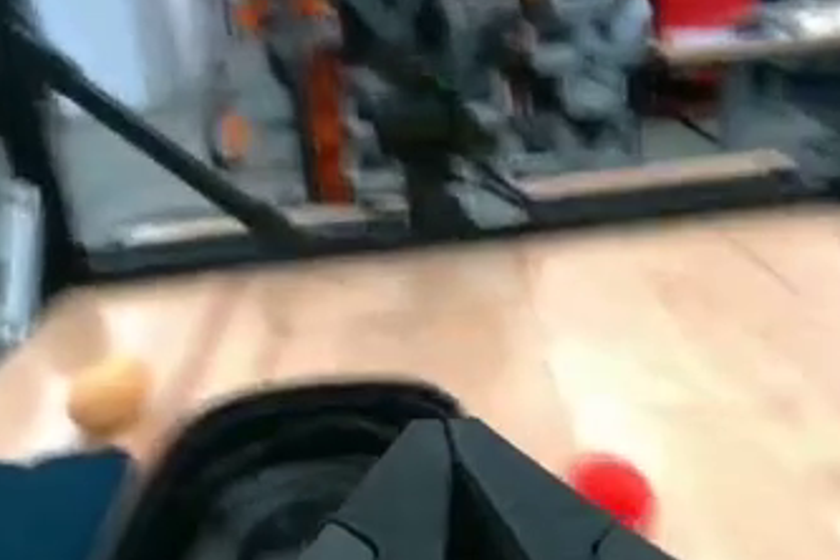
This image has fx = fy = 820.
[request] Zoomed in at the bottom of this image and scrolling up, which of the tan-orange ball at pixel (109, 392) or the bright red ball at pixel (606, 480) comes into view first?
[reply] the bright red ball
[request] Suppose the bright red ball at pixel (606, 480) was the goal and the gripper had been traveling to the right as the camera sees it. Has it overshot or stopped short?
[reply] stopped short
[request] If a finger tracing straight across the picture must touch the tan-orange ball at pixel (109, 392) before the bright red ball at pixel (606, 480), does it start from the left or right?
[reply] left
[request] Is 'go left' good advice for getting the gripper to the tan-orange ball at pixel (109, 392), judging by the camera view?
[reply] yes
